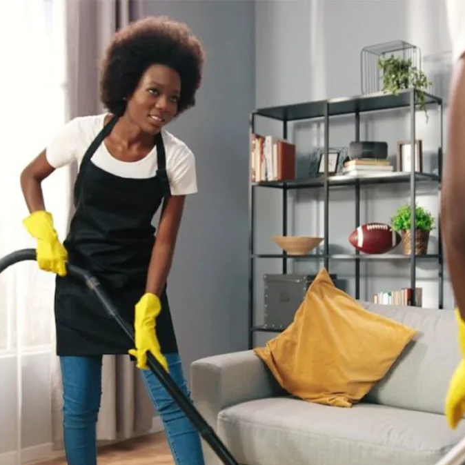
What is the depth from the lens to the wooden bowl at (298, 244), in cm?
409.8
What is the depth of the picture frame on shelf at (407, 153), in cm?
378.1
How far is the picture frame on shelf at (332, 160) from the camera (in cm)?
415.6
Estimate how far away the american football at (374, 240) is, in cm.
382.6
